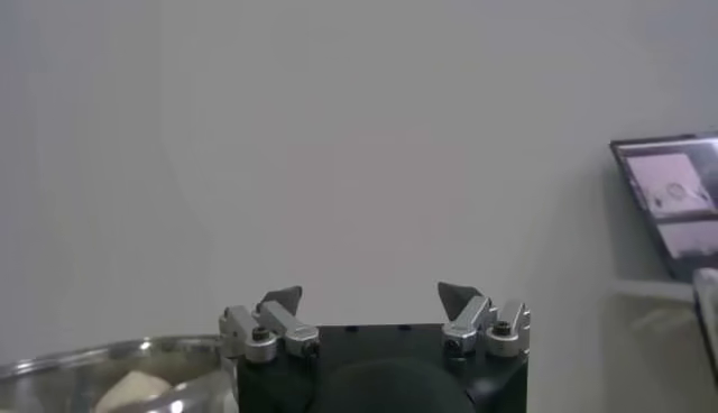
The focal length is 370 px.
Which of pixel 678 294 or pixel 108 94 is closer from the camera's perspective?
pixel 678 294

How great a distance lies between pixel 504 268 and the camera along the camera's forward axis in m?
0.643

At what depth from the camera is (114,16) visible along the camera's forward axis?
0.674m

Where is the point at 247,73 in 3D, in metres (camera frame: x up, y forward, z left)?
(0.258, 0.681, 0.211)

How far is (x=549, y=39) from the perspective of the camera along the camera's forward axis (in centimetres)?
69.5

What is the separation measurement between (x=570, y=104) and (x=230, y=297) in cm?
71.0

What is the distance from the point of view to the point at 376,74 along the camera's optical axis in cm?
68.3

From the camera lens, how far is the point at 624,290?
59.6 centimetres

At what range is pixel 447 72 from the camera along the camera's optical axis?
685 millimetres

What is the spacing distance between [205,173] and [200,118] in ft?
0.337

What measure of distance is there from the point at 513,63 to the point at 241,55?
1.664ft

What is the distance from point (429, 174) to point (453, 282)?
19.4 cm

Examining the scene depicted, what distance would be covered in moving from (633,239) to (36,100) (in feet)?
3.586

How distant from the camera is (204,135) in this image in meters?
0.670

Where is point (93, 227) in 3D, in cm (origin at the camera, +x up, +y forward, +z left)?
(-2.5, 65.2, 47.7)

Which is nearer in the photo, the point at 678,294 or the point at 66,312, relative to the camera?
the point at 678,294

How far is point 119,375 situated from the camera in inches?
17.34

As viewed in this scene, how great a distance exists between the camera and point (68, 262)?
646 mm

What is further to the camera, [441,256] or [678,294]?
[441,256]

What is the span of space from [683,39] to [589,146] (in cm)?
29.0

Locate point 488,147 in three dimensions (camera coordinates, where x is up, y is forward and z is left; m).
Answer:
(0.119, 0.670, -0.230)
